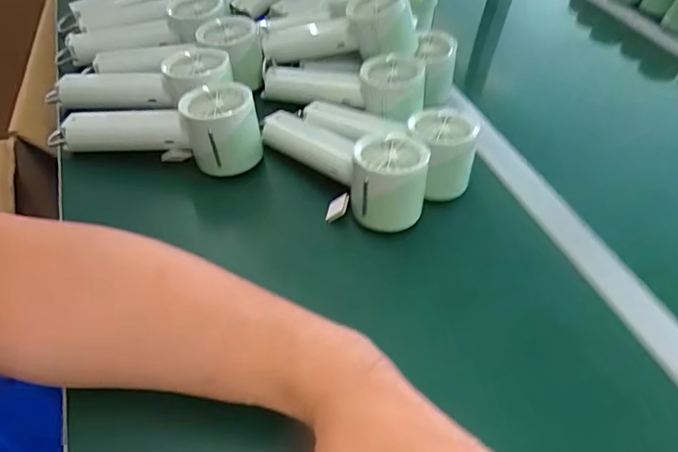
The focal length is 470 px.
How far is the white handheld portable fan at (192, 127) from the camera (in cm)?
42.9
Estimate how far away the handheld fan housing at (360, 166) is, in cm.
42.0
